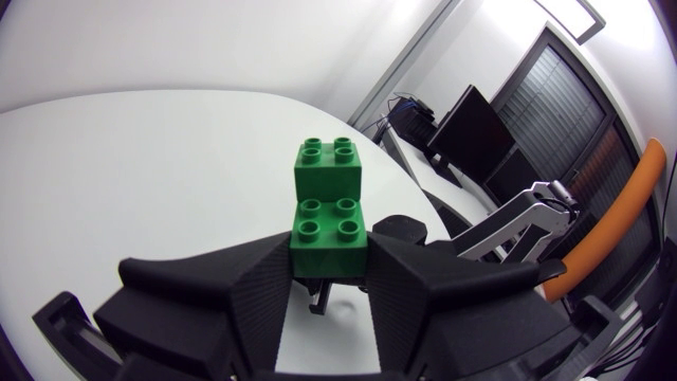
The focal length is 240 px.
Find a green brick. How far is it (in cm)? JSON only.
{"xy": [328, 167], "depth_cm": 11.4}
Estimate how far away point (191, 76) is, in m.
0.572
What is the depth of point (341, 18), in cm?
77.8
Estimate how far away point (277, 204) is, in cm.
47.7
